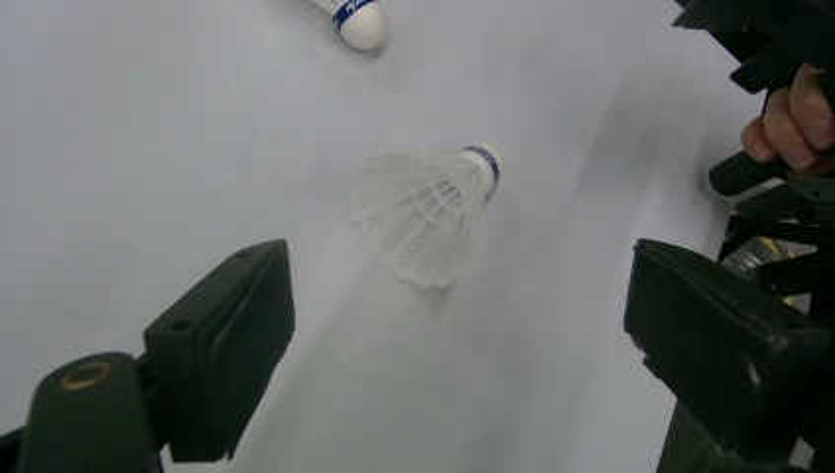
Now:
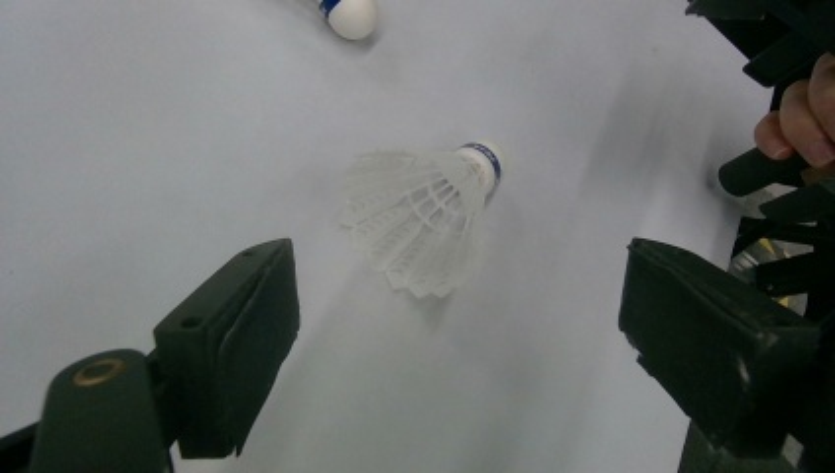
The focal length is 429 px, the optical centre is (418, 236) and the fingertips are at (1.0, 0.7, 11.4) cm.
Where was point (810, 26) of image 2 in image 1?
[789, 38]
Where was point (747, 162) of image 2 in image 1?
[736, 164]
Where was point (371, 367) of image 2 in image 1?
[378, 352]
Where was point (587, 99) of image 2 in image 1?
[584, 104]
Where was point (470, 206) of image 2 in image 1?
[470, 204]
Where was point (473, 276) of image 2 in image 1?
[473, 269]
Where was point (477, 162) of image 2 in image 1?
[477, 164]
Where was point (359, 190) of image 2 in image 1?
[368, 189]
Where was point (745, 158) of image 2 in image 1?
[734, 160]
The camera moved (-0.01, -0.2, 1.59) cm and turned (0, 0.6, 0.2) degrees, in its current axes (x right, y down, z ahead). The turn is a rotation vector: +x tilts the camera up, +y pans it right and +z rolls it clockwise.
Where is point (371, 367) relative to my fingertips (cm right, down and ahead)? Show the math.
Match in image 1: (378, 352)
Lens distortion: small
Without the rotation = (378, 352) rotated by (0, -0.6, -0.2) degrees = (374, 352)
Shift in y = 352 - 367 = -15 px
Pixels from centre = 352 - 236 = 116 px
Depth = (focal length * move down - pixels from centre * move ahead) / shift = (429 * (-0.2) - 116 * 1.59) / (-15) = (-85.8 - 184.44) / (-15) = -270.24 / (-15) = 18.0 cm
Right of the camera = (x - centre x) * depth / focal length = (371 - 418) * 18.0 / 429 = -2.0 cm
Down from the camera = (y - centre y) * depth / focal length = (367 - 236) * 18.0 / 429 = 5.5 cm
Offset = (right, down, depth) - fingertips = (-2.0, 5.5, 18.0) - (1.0, 0.7, 11.4) = (-3.0, 4.8, 6.6) cm
Between the fingers? no
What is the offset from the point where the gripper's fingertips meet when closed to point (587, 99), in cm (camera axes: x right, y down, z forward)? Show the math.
Match in image 1: (584, 104)
Lens distortion: small
Without the rotation = (584, 104) rotated by (0, -0.6, -0.2) degrees = (578, 104)
Shift in x = 578 - 587 = -9 px, too small to triangulate
Estimated depth ≈ 26.8 cm
Right of the camera = (x - centre x) * depth / focal length = (587 - 418) * 26.8 / 429 = 10.6 cm
Down from the camera = (y - centre y) * depth / focal length = (99 - 236) * 26.8 / 429 = -8.6 cm
Offset = (right, down, depth) - fingertips = (10.6, -8.6, 26.8) - (1.0, 0.7, 11.4) = (9.6, -9.3, 15.4) cm
Between the fingers? no
